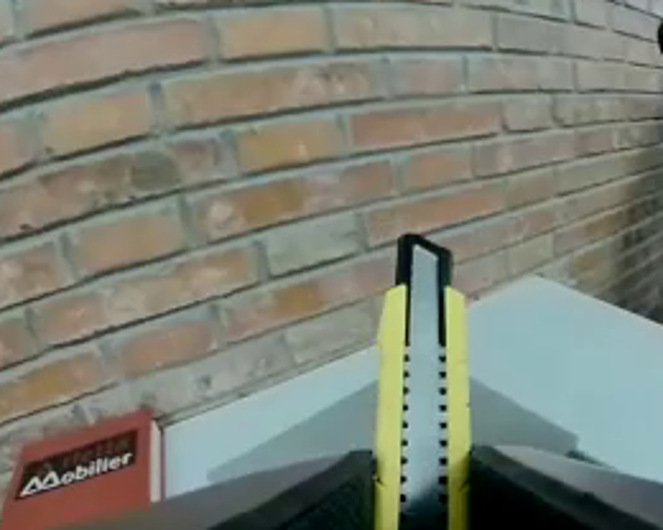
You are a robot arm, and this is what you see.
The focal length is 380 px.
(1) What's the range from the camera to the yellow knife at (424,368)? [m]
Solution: Estimated at 0.108 m.
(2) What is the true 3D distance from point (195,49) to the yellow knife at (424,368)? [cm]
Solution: About 36.5 cm.
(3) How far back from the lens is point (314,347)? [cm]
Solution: Its depth is about 47.1 cm.
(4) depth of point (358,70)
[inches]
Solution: The camera is 15.6 in from point (358,70).
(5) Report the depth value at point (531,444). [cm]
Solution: The camera is 24.4 cm from point (531,444).
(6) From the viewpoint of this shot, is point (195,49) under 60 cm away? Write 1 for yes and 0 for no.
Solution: 1
